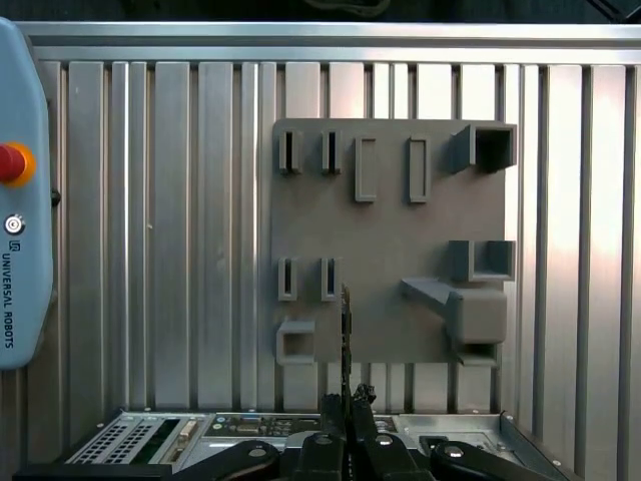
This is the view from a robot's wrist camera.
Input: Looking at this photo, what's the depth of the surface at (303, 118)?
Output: About 35 centimetres
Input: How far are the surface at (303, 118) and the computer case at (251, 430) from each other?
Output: About 26 centimetres
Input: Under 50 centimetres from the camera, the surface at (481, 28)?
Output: Yes
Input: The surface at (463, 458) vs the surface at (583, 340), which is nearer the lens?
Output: The surface at (463, 458)
